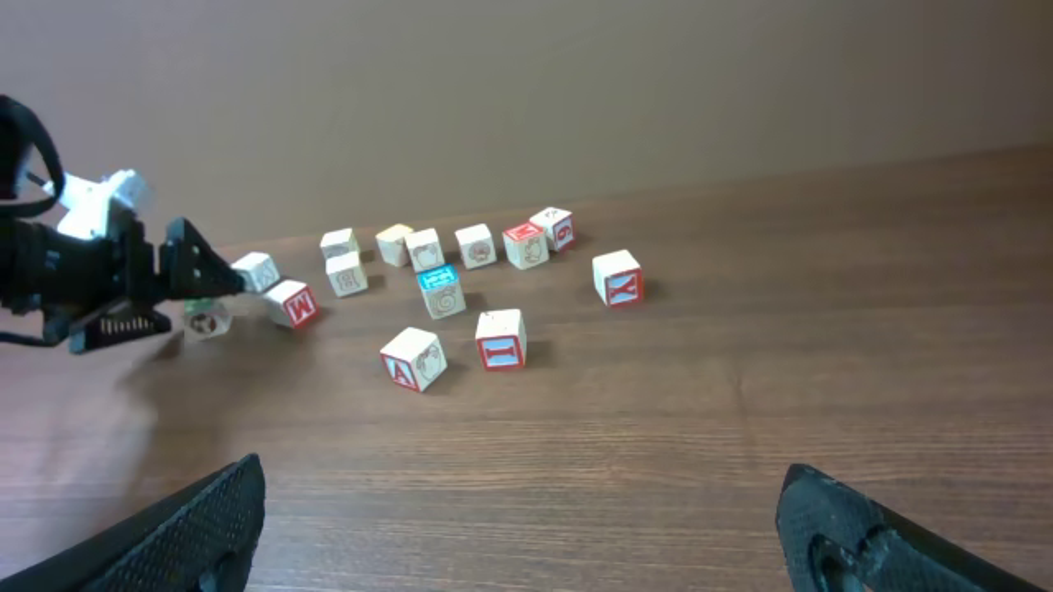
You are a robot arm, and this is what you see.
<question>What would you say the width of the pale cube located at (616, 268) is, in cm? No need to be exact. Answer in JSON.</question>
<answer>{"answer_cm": 4}</answer>
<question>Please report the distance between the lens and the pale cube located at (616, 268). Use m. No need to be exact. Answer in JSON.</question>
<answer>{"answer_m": 0.40}</answer>
